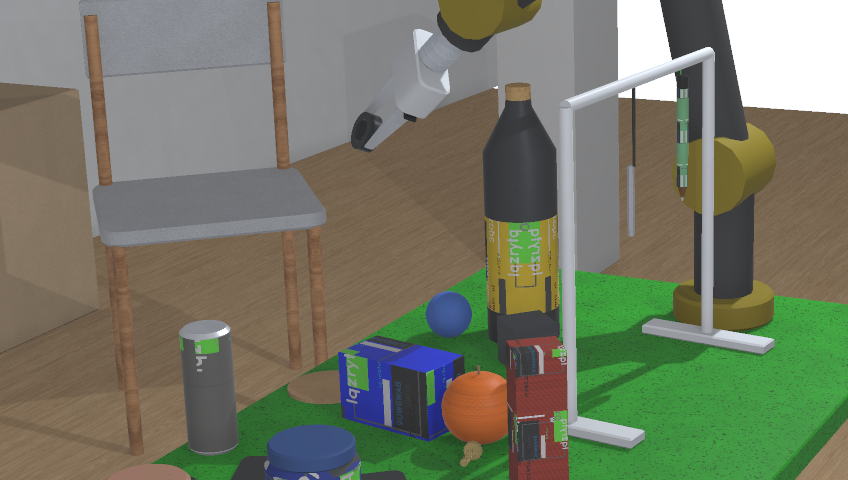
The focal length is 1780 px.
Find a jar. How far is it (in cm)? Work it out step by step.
Location: (312, 454)
Edge pixels: (267, 452), (356, 452)
Span in the image = 356 - 267 = 89 px
True span ≈ 7.7 cm
Depth = focal length * true span / span in the image = 1780 * 7.7 / 89 = 154.0 cm
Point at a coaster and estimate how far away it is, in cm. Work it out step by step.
Location: (316, 388)
Edge pixels: (287, 389), (339, 386)
Span in the image = sqrt((339 - 287)^2 + (389 - 386)^2) = 52 px
True span ≈ 5.9 cm
Depth = focal length * true span / span in the image = 1780 * 5.9 / 52 = 202.0 cm
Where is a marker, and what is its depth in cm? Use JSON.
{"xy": [682, 134], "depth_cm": 199.3}
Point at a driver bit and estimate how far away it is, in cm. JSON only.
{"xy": [630, 201], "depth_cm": 193.0}
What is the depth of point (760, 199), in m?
5.184
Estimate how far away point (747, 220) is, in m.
2.155
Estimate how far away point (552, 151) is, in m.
2.096
